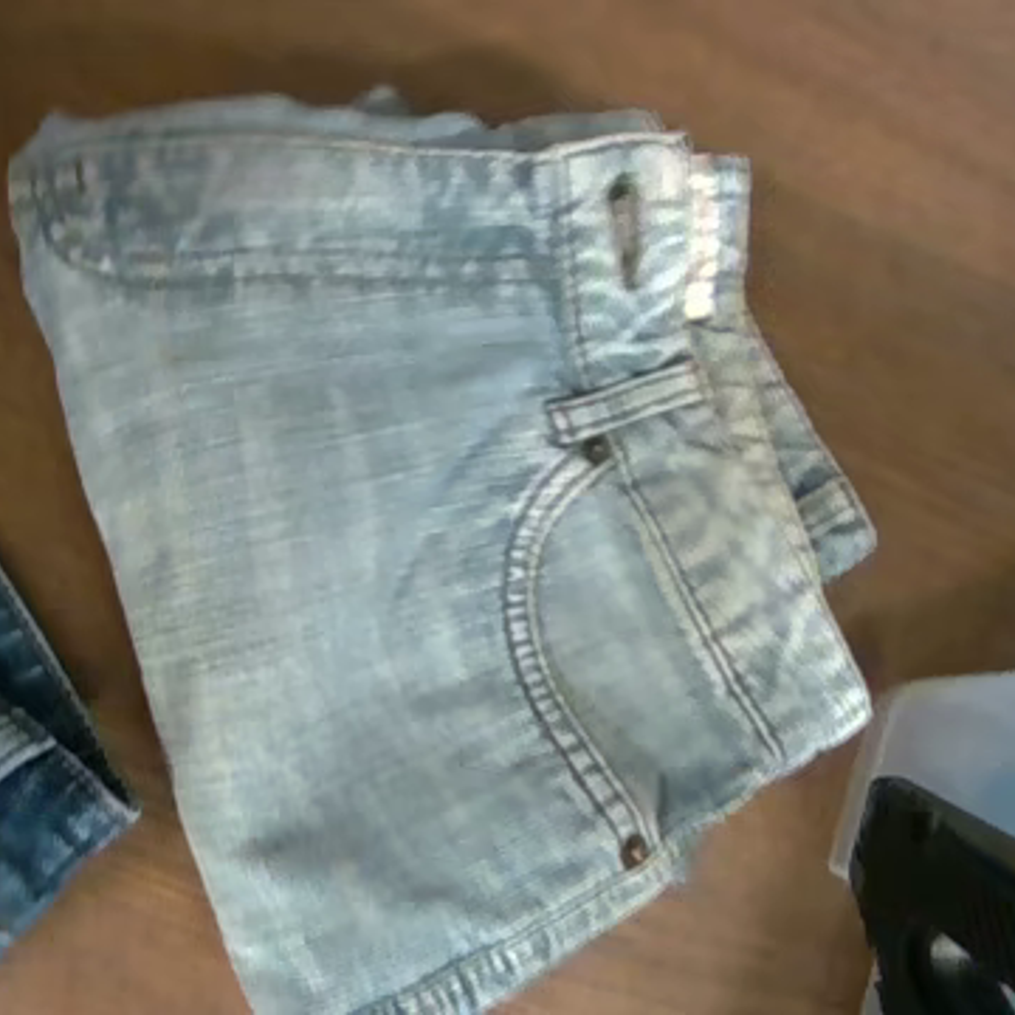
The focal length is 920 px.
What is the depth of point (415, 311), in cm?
23.9
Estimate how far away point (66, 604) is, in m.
0.257
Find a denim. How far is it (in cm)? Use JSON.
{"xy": [480, 517], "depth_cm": 24.7}
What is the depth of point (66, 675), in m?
0.238
